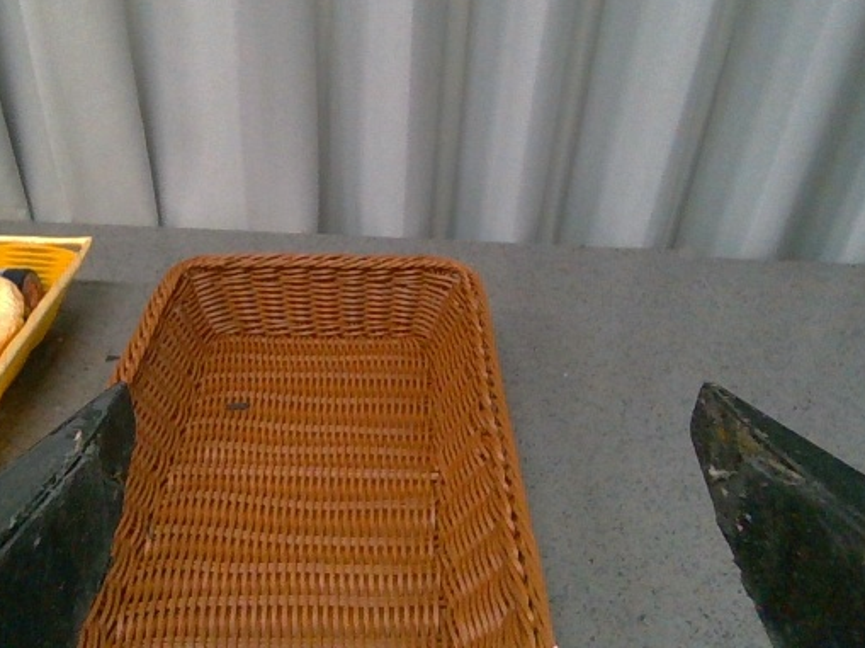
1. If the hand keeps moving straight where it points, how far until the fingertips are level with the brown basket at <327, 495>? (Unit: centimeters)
about 20.1 cm
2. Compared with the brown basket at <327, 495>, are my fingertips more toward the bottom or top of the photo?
top
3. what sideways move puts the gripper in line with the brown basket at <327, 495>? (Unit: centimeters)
left: 1.9 cm
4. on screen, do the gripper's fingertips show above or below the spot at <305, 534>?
above
